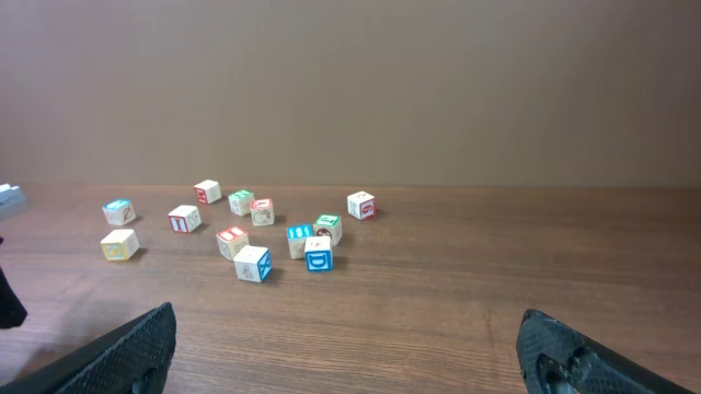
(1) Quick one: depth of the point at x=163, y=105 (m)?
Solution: 0.635 metres
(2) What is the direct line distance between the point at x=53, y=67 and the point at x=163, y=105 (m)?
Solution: 0.211 metres
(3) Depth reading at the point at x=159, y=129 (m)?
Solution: 0.658 metres
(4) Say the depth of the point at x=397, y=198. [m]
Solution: 0.581 metres
